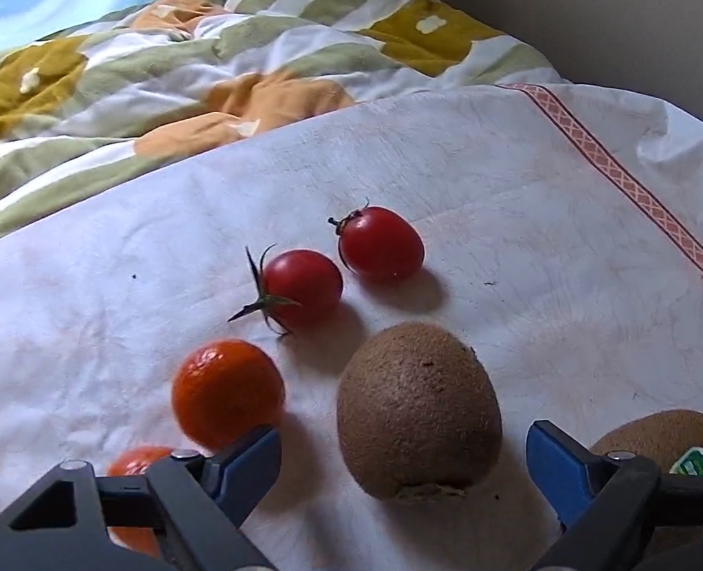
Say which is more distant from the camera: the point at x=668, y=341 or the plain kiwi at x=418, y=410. point at x=668, y=341
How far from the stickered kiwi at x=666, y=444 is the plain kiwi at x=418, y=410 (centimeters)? 7.8
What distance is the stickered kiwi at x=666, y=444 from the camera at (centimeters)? 12.9
